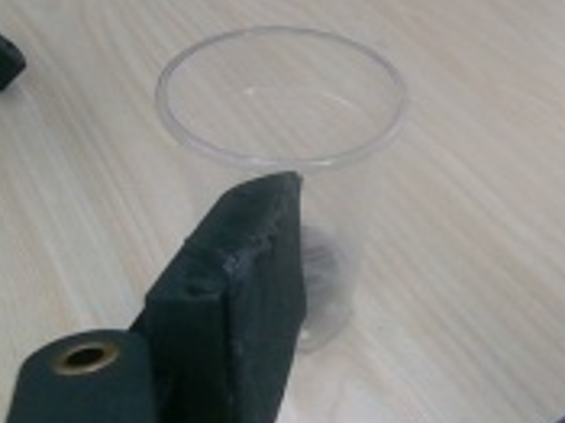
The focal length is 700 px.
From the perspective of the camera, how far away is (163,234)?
0.293 metres

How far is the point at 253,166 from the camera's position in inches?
6.85

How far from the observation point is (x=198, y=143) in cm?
18.1

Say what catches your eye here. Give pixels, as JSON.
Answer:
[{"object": "clear plastic cup", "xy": [282, 104]}]

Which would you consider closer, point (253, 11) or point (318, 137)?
point (318, 137)

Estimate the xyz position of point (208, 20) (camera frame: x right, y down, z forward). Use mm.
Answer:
(-41, -110, 414)

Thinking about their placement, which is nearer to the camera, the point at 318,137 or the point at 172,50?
the point at 318,137

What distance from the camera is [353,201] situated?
196 millimetres

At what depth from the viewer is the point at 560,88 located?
37.1cm

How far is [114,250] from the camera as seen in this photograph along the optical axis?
0.287m

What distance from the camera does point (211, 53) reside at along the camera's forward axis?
0.217 metres

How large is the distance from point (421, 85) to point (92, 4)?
0.198 m

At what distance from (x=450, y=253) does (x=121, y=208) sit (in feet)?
0.445

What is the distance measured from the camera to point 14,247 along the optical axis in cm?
29.1

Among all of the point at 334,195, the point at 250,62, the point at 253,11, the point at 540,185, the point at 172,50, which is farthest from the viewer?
the point at 253,11

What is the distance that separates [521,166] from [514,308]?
0.292 ft

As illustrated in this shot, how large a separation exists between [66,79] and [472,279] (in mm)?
226

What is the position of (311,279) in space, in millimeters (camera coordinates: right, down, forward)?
(9, 20, 215)
